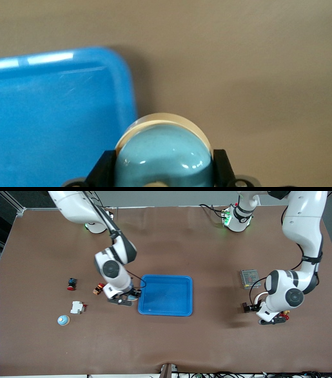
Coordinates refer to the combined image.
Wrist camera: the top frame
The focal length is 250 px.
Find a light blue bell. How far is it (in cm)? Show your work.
Position in the image: (163, 171)
Opposite edges: (114, 168), (212, 168)
Span in the image = 212 - 114 = 98 px
True span ≈ 5.5 cm
Depth = focal length * true span / span in the image = 250 * 5.5 / 98 = 14.0 cm
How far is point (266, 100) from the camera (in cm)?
28.3
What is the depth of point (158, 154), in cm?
13.2
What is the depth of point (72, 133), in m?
0.286
